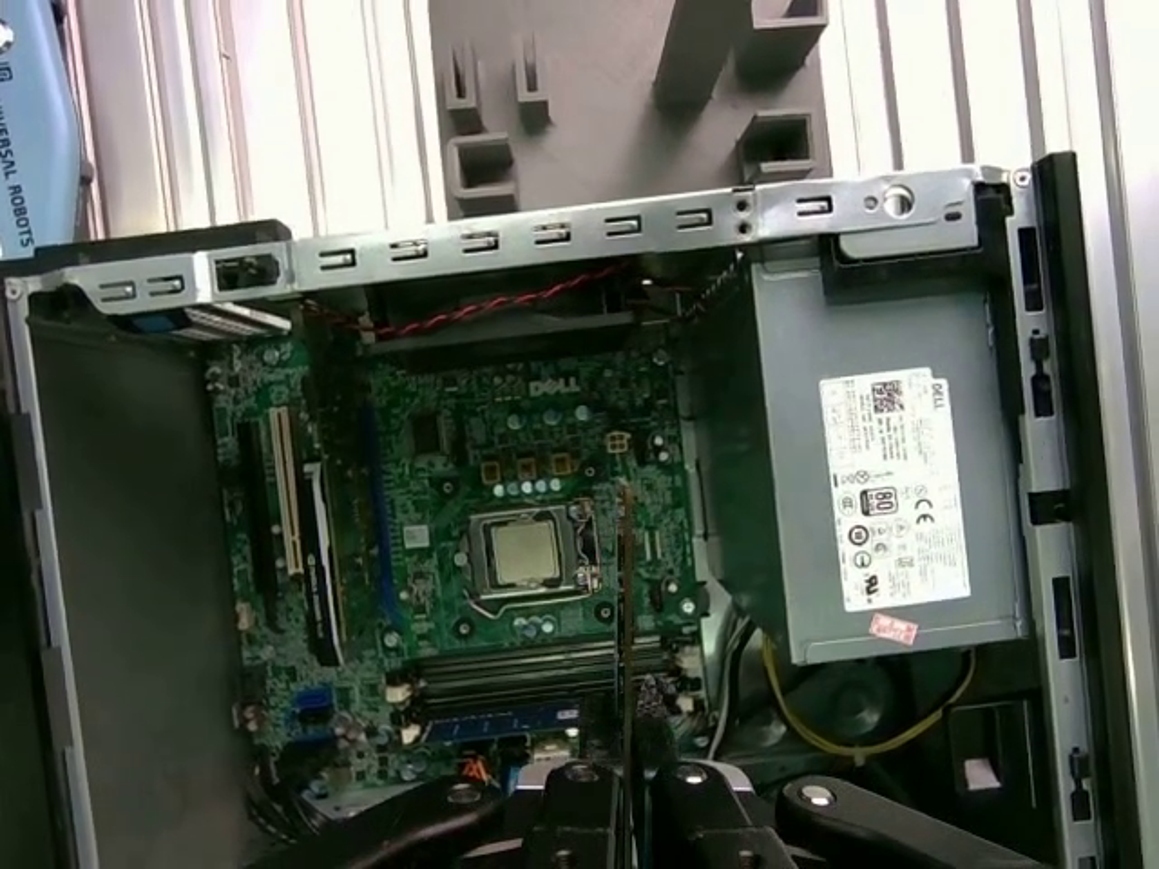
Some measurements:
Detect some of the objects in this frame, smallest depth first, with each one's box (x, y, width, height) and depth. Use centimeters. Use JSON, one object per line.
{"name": "yellow cable", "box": [762, 635, 214, 131], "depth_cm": 33.1}
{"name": "gray power supply unit", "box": [4, 158, 1101, 711], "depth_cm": 35.9}
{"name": "green computer motherboard", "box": [208, 339, 498, 454], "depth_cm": 37.8}

